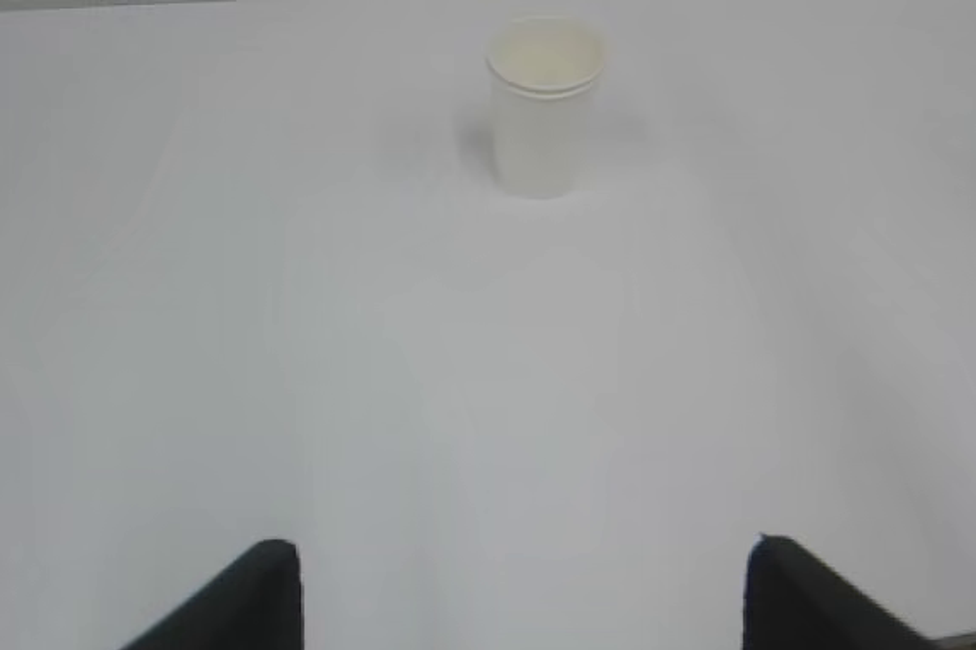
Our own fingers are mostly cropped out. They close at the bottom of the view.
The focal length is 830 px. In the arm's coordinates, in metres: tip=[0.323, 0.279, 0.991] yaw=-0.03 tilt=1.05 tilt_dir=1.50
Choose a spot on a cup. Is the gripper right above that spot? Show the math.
Cup: pixel (544, 106)
Going straight down, the gripper lands: below the picture
Error right in the picture ≈ 0.026 m
Error up in the picture ≈ 0.370 m
Picture right, in the arm's axes = (cos(yaw), sin(yaw)) = (cos(-0.03), sin(-0.03)) = (1.000, -0.030)
Picture up, in the arm's axes = (-sin(yaw), cos(yaw)) = (0.030, 1.000)
Move = error right × picture right + error up × picture up = 0.026 × (1.000, -0.030) + 0.370 × (0.030, 1.000) = (0.037, 0.369) m
Goal = tip + move = (0.323, 0.279) + (0.037, 0.369) = (0.360, 0.648) m
Distance to move = √(0.037² + 0.369²) = 0.371 m
Lined up (within 0.02 m)? 0.371 ≥ 0.02, so no
